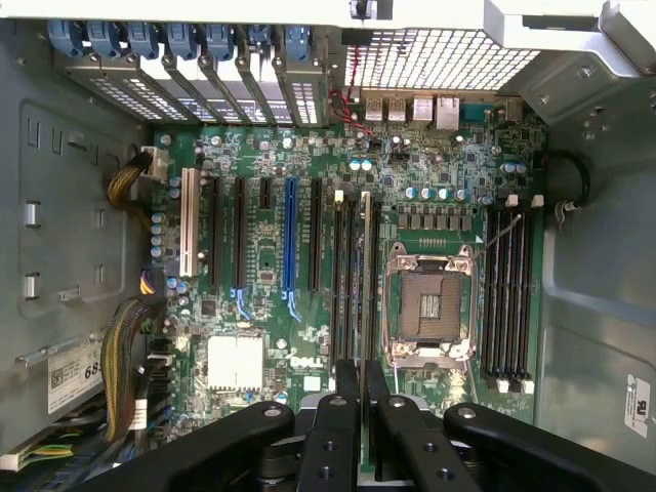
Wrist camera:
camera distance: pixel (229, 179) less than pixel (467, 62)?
No
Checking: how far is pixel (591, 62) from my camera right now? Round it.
The camera is 0.20 m from pixel (591, 62).
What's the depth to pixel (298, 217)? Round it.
I'd estimate 0.33 m.
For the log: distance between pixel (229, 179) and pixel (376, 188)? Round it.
0.12 m
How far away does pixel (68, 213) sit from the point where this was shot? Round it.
That's 0.24 m.
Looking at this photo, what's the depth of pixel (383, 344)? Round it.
About 0.33 m.
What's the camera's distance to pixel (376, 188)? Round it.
Roughly 0.33 m from the viewpoint.
